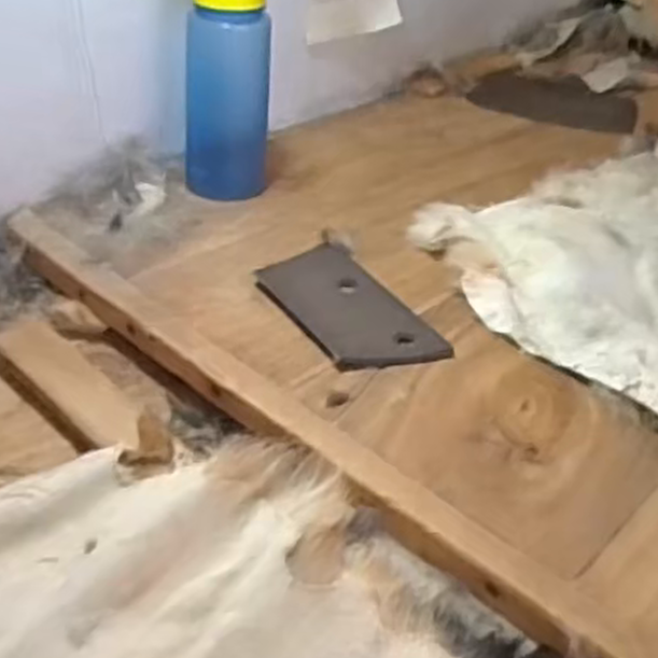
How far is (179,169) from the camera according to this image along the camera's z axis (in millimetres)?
828

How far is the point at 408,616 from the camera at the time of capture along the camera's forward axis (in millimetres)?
476

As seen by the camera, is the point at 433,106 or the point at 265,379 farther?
the point at 433,106

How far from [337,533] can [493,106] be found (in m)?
0.708

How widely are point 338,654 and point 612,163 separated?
640 mm

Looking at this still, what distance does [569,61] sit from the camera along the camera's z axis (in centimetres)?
115.8

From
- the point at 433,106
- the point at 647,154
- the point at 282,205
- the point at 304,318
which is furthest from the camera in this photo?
the point at 433,106

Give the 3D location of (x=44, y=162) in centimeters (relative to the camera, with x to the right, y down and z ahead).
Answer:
(-25.5, -15.0, 75.9)

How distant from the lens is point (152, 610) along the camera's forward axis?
18.97 inches

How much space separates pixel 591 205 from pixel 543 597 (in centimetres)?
47.2

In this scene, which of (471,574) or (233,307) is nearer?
(471,574)

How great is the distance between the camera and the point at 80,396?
1.996ft

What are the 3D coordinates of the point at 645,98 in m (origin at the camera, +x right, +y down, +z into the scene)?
(0.404, -0.294, 1.093)

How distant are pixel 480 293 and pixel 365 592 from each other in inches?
11.64

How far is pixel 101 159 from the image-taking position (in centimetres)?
78.0

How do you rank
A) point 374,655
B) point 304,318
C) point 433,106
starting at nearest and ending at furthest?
point 374,655 → point 304,318 → point 433,106

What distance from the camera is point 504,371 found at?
63.2cm

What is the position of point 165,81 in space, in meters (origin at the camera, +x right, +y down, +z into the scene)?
(-0.156, -0.237, 0.808)

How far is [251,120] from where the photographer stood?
786 mm

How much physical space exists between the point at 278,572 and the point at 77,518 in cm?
13.6

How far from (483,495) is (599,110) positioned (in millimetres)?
696

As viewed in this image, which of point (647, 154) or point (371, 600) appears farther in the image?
point (647, 154)

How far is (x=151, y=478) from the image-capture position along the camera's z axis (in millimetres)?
549
